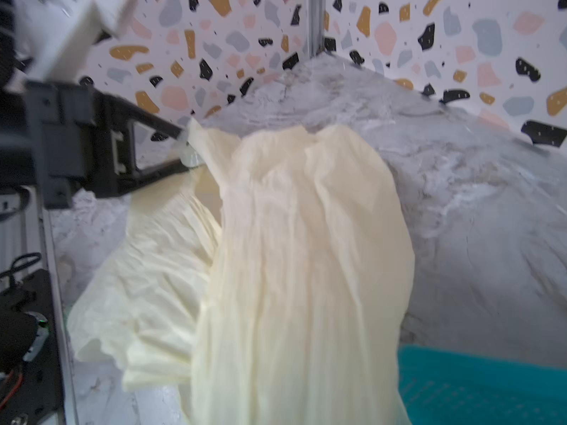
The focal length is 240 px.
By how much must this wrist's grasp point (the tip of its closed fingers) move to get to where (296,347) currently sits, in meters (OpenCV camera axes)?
(0.010, 0.010, 0.017)

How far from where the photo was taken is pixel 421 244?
1.071 ft

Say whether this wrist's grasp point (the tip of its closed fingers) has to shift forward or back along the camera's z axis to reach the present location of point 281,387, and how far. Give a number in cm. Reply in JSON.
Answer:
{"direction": "back", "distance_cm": 2.8}

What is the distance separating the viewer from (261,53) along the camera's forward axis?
0.601m

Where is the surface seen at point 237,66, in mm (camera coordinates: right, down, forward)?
(-115, -341, 584)

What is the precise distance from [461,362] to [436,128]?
396 millimetres

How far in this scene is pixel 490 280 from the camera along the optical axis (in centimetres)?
29.5

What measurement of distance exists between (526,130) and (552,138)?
3.4cm

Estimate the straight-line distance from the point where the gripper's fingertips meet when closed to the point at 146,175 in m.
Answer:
0.146

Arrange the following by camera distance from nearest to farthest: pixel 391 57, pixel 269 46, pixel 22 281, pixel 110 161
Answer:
pixel 110 161 → pixel 22 281 → pixel 391 57 → pixel 269 46

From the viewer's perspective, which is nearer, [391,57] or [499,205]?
[499,205]

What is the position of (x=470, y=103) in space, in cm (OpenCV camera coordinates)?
(35.8, -19.6, 46.5)

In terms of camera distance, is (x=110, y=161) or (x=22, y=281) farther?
(x=22, y=281)

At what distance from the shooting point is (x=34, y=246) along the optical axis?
387 mm

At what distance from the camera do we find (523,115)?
416 millimetres

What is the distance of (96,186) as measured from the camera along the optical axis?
0.151 metres

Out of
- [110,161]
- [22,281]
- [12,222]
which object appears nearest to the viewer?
[110,161]

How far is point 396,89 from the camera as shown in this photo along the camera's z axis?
0.518m

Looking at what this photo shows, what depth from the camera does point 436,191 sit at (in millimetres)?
370

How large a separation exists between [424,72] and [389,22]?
0.403 ft

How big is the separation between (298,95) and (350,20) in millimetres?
219

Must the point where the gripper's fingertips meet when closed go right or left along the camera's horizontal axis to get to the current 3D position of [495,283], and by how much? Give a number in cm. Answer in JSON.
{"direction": "right", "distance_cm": 25.8}

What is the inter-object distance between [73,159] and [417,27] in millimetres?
592

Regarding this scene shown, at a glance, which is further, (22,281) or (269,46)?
(269,46)

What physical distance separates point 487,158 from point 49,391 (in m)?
0.671

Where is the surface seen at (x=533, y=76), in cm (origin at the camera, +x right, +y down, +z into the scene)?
(38.9, -19.9, 38.2)

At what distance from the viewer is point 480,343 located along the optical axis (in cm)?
26.3
